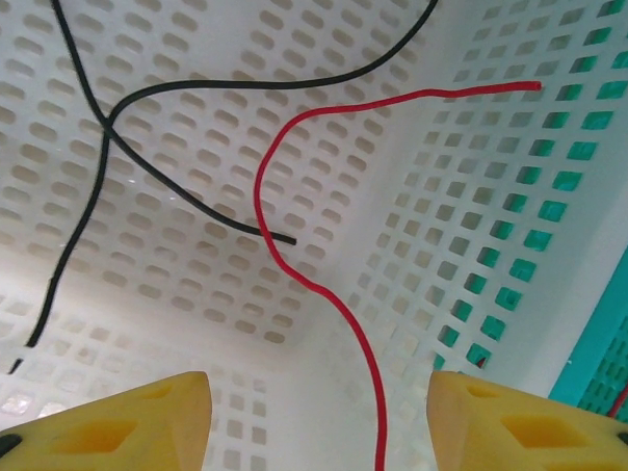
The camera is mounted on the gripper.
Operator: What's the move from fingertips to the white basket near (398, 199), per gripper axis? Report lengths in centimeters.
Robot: 3.8 right, 0.6 up, 11.0 forward
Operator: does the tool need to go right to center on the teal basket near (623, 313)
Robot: yes
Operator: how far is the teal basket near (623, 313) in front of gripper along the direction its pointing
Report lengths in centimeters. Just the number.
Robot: 3.1
